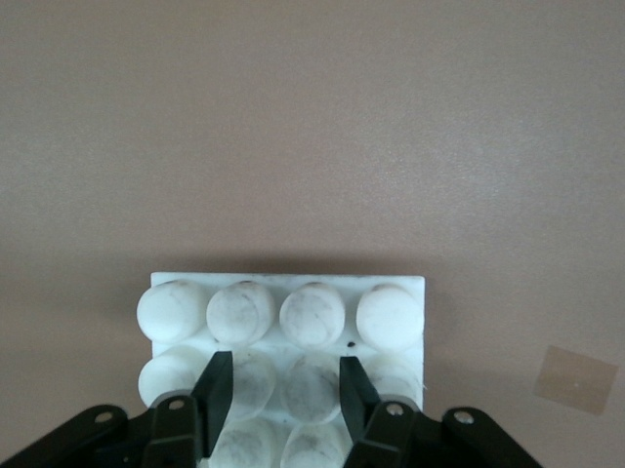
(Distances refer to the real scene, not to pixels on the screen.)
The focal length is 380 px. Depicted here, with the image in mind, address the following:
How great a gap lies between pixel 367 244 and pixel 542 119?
0.09 meters

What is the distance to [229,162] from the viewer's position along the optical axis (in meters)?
0.18

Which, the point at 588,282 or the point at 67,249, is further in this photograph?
the point at 67,249

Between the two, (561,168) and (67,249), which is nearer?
(561,168)

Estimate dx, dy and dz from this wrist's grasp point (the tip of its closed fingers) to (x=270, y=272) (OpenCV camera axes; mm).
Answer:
(-10, -43, 12)

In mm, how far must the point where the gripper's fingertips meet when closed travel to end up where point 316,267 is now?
48

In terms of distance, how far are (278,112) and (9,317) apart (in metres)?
0.17

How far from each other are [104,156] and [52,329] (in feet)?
0.30

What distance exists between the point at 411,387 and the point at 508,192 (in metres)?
0.09

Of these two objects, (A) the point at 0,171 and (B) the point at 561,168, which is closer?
(B) the point at 561,168

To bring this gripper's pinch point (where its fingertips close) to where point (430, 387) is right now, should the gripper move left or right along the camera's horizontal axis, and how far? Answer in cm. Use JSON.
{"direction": "right", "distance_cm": 6.2}

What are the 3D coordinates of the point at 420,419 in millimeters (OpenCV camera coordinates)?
(31, 54, 110)

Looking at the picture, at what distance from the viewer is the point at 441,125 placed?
16.6 cm

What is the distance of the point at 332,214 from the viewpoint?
17.2cm

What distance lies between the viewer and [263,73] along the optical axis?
17.4 centimetres

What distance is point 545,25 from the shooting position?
16.0 cm

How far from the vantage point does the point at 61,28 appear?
186 millimetres

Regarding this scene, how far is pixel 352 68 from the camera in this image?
170 mm

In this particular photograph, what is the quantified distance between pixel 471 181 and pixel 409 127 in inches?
1.42

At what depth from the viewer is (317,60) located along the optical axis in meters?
0.17

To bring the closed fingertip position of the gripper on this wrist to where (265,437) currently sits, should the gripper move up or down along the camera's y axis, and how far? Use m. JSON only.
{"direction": "down", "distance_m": 0.020}

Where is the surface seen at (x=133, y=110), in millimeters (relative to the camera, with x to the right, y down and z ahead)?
(-88, -61, 182)

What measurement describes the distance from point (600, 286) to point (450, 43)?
123 mm

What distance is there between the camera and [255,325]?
0.486 ft

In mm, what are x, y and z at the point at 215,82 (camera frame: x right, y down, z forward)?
(-47, -72, 177)
